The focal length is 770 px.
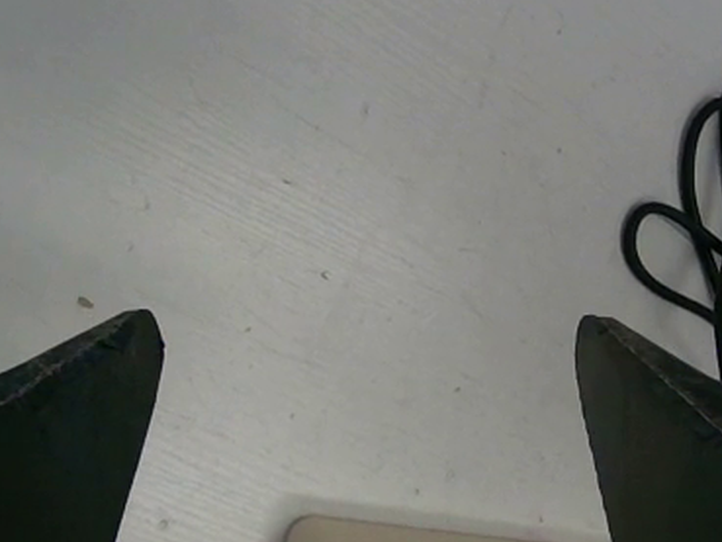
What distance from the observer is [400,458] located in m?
0.39

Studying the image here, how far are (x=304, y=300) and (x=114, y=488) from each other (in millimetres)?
233

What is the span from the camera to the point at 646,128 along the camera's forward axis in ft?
1.41

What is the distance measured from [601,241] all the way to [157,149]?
24.3cm

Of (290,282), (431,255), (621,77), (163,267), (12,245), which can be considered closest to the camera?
(12,245)

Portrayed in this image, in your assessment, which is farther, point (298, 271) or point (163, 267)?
point (298, 271)

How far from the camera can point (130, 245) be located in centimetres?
33.4

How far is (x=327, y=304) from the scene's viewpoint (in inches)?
14.54

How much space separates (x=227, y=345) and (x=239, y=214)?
0.196ft

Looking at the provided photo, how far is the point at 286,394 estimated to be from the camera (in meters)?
0.37

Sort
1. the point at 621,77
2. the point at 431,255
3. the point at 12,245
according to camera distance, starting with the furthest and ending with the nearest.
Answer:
the point at 621,77, the point at 431,255, the point at 12,245

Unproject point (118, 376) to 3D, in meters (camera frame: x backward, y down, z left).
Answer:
(-0.134, 0.018, 0.041)

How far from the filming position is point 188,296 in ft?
1.13

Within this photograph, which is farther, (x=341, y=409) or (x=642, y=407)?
(x=341, y=409)

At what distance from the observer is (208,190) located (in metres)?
0.34

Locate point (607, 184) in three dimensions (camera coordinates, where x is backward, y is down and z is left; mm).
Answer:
(-422, -48, -138)

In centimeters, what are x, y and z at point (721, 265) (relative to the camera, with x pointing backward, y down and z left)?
(-45.5, -0.4, -21.8)

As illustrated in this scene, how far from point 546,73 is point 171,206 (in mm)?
207

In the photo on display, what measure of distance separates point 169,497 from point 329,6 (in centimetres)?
23.6

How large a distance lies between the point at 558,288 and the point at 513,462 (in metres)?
0.10

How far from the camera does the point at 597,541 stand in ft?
1.41

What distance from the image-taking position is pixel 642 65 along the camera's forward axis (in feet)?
1.39

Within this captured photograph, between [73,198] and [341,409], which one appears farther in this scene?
[341,409]
